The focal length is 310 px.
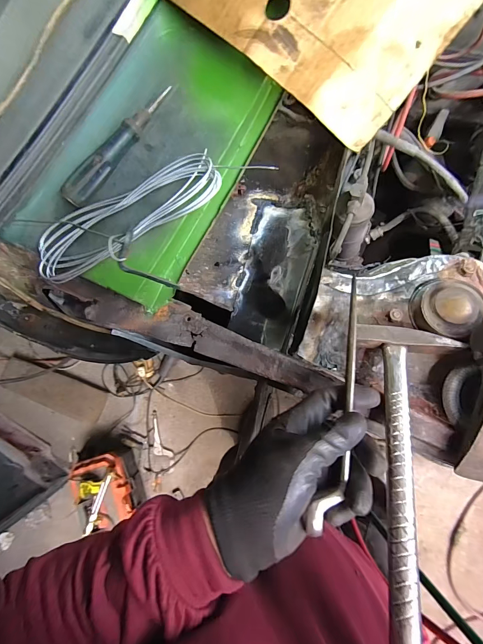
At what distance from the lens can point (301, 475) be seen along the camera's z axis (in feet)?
0.72

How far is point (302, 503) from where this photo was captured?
0.22 meters

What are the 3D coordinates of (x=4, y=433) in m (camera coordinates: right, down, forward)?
(-1.016, 0.480, 1.336)

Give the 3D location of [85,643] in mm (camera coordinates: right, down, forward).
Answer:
(-109, 225, 218)

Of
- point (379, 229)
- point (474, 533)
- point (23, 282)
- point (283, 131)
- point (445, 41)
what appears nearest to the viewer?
point (445, 41)

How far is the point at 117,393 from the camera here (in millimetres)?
1381

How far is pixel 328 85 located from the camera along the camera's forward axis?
29.2 centimetres

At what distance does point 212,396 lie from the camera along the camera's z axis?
4.456ft

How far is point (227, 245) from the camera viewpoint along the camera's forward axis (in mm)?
471

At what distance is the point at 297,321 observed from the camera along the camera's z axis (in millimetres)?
379

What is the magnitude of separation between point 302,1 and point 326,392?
1.168 ft

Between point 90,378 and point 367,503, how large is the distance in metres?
1.46

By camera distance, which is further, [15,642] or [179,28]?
[179,28]

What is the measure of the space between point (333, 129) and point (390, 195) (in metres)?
0.52

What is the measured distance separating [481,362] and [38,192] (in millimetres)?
488

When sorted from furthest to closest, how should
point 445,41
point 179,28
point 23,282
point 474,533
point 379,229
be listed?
point 474,533 → point 379,229 → point 23,282 → point 179,28 → point 445,41

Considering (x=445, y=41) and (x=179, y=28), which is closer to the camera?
(x=445, y=41)

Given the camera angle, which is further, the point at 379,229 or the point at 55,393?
the point at 55,393

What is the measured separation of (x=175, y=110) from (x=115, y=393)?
129.0cm

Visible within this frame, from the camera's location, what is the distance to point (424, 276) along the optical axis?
369 millimetres

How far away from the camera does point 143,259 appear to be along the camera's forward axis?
1.083 feet

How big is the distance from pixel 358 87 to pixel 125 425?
1424 millimetres

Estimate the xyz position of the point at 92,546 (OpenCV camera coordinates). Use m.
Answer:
(-0.120, 0.181, 0.251)
